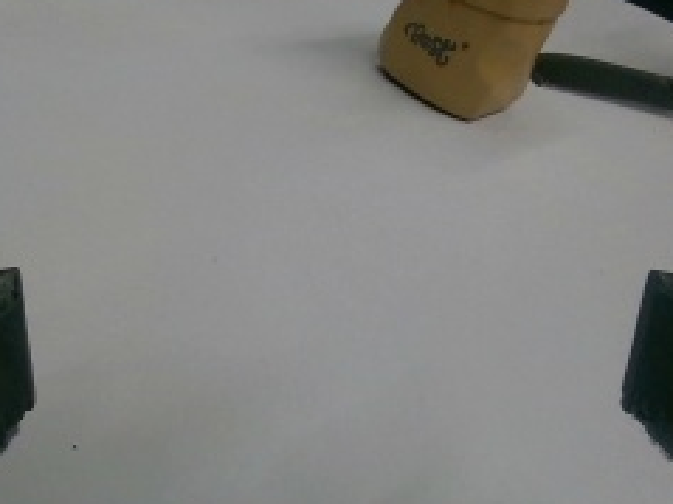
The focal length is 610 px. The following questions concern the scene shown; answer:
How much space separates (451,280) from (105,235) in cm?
13.1

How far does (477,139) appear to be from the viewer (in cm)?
33.7

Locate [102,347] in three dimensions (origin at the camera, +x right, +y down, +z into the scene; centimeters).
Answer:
(-6.9, 2.8, 17.5)

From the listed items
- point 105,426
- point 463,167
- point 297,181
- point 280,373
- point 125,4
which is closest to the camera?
point 105,426

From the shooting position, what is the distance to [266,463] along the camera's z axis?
0.535ft

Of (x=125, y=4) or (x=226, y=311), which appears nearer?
(x=226, y=311)

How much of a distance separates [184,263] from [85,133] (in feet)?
0.282

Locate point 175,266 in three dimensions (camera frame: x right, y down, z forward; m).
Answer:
(-0.056, 0.005, 0.207)

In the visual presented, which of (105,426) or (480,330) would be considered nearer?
(105,426)

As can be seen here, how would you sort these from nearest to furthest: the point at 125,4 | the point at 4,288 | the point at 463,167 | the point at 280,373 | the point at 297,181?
the point at 4,288
the point at 280,373
the point at 297,181
the point at 463,167
the point at 125,4

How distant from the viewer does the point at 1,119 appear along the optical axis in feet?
0.796

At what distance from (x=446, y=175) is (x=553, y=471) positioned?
152mm

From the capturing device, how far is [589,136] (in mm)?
375

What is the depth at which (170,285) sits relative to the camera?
20.0 centimetres

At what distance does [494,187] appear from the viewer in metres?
0.303

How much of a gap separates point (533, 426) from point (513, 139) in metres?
0.193

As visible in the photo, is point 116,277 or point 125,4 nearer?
point 116,277

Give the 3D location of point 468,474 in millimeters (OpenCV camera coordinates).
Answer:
(37, 64, 179)

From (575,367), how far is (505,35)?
0.173 m

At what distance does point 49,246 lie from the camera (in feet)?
0.652

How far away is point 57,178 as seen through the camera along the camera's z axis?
22.5cm

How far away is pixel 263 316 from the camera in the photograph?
202 mm

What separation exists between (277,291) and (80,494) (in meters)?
0.093
